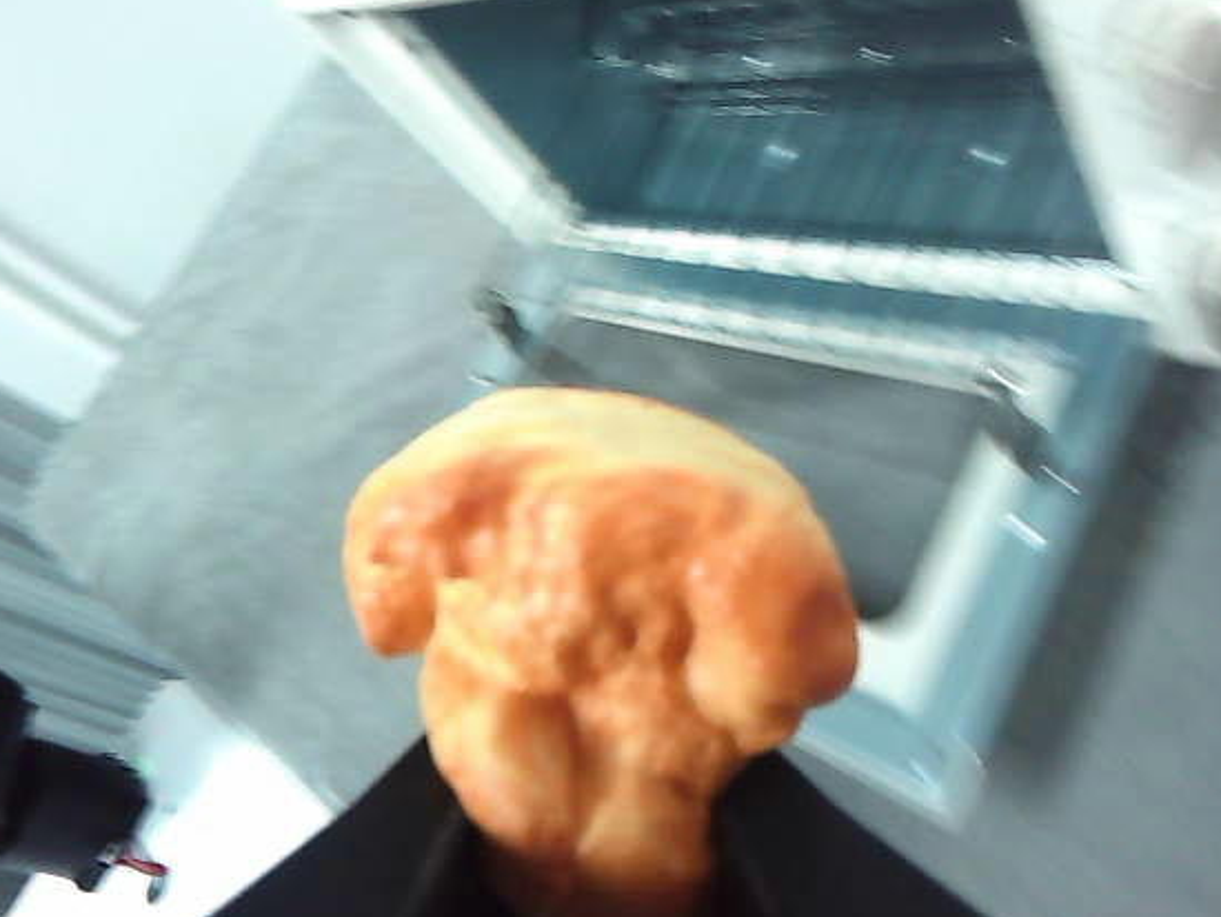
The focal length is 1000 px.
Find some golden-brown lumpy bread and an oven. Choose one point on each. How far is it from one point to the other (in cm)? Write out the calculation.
Golden-brown lumpy bread: at (616, 582), depth: about 8.0 cm
Oven: at (875, 194), depth: about 42.6 cm
Offset in the image plane: about 16.9 cm
Depth offset = 42.6 - 8.0 = 34.6 cm
Straight-line distance = sqrt(offset in the image plane^2 + depth offset^2) = sqrt(16.9^2 + 34.6^2) = 38.5 cm
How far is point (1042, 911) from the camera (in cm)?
28.7
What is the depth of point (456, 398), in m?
0.557
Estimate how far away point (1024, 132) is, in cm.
39.1
